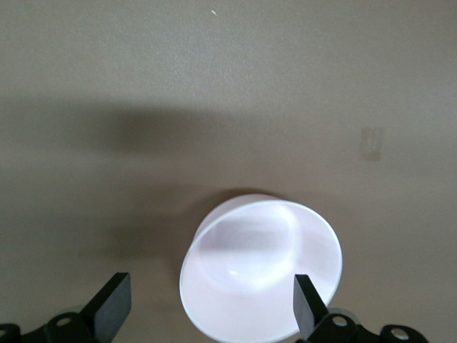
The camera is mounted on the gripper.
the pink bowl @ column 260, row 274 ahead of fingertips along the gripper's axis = 3.1 in
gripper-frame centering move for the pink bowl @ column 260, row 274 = right by 1.5 in, down by 1.3 in
